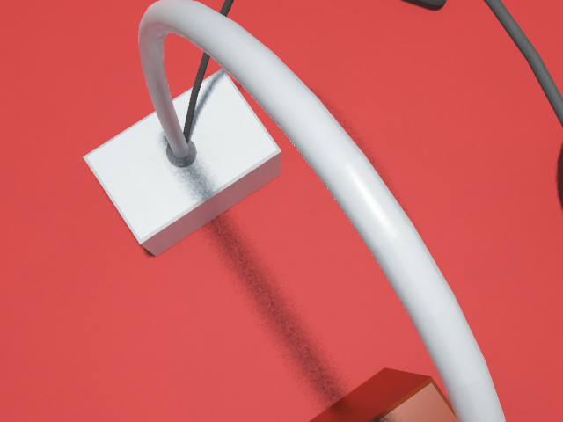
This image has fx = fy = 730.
What is the distance between the camera and the spot at [214, 131]? A rough figure will do.

The depth is 462 mm.

quick q: the spot at [247, 400] under 200 mm from the cam? (Y/N)

N

Does the spot at [498, 409] lie farther from the camera than the spot at [515, 409]? (Y/N)

N

